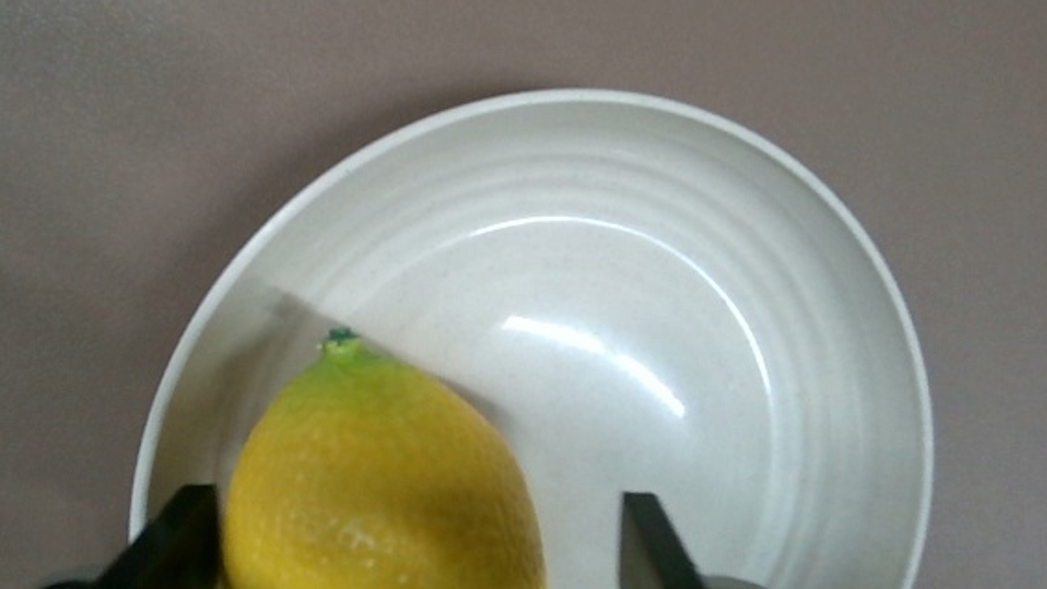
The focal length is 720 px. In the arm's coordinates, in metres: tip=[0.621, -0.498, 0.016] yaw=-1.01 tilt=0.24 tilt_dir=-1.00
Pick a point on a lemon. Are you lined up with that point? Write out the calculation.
Lemon: pixel (384, 517)
Spot straight below the gripper: (420, 529)
Gap right in the picture ~ -0.012 m
Gap up in the picture ~ 0.022 m
Picture right, in the arm's axes = (cos(yaw), sin(yaw)) = (cos(-1.01), sin(-1.01)) = (0.532, -0.847)
Picture up, in the arm's axes = (-sin(yaw), cos(yaw)) = (0.847, 0.532)
Move = gap right * picture right + gap up * picture up = -0.012 * (0.532, -0.847) + 0.022 * (0.847, 0.532) = (0.012, 0.022) m
Target = tip + move = (0.621, -0.498) + (0.012, 0.022) = (0.633, -0.476) m
Distance to move = sqrt(0.012**2 + 0.022**2) = 0.025 m
Lined up (within 0.02 m)? 0.025 >= 0.02, so no
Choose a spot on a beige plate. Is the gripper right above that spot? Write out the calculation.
Beige plate: pixel (756, 343)
Spot straight below the gripper: (420, 529)
Gap right in the picture ~ 0.093 m
Gap up in the picture ~ 0.035 m
Picture right, in the arm's axes = (cos(yaw), sin(yaw)) = (cos(-1.01), sin(-1.01)) = (0.532, -0.847)
Picture up, in the arm's axes = (-sin(yaw), cos(yaw)) = (0.847, 0.532)
Move = gap right * picture right + gap up * picture up = 0.093 * (0.532, -0.847) + 0.035 * (0.847, 0.532) = (0.079, -0.060) m
Target = tip + move = (0.621, -0.498) + (0.079, -0.060) = (0.700, -0.558) m
Distance to move = sqrt(0.079**2 + (-0.060)**2) = 0.099 m
Lined up (within 0.02 m)? 0.099 >= 0.02, so no
